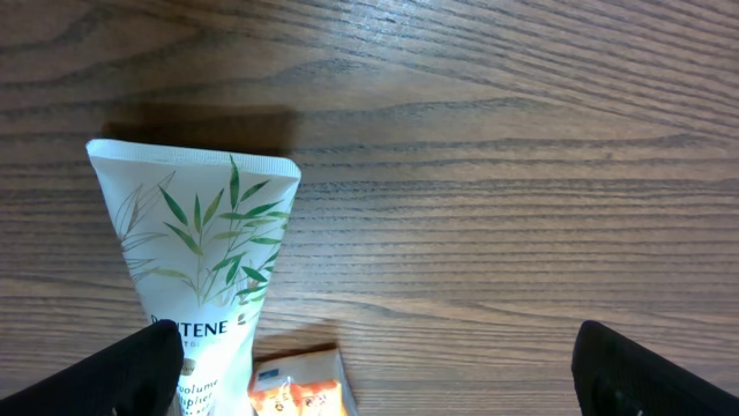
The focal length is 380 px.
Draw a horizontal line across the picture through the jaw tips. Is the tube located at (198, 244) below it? No.
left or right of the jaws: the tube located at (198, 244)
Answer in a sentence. The lateral correction needed for the tube located at (198, 244) is to the left.
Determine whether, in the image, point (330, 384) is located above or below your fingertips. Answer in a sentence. Point (330, 384) appears below the fingertips in the image.
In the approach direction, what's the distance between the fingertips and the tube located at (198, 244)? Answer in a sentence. The remaining forward travel before the fingers are even with the tube located at (198, 244) is 2.0 inches.
